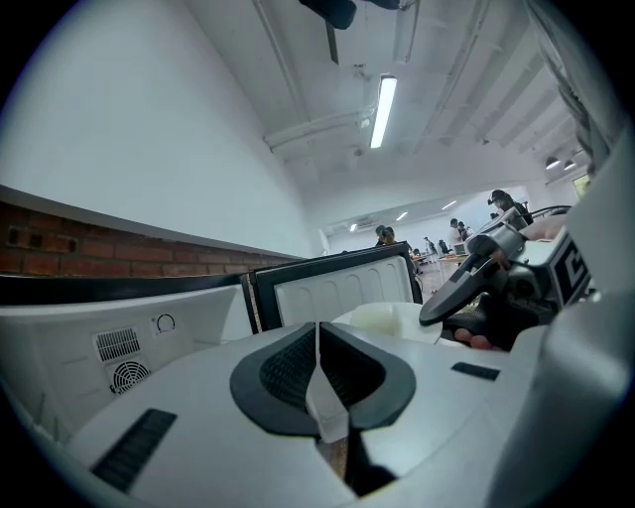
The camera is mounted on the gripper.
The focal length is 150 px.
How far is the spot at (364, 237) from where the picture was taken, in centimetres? 436.3 centimetres.
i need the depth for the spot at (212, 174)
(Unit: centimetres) 60.7 centimetres.
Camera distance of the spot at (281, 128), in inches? 63.4 inches.
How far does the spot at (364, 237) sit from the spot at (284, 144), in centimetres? 343.9 centimetres.
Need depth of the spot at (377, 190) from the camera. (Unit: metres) 2.910 metres.
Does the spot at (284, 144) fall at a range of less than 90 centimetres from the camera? No.
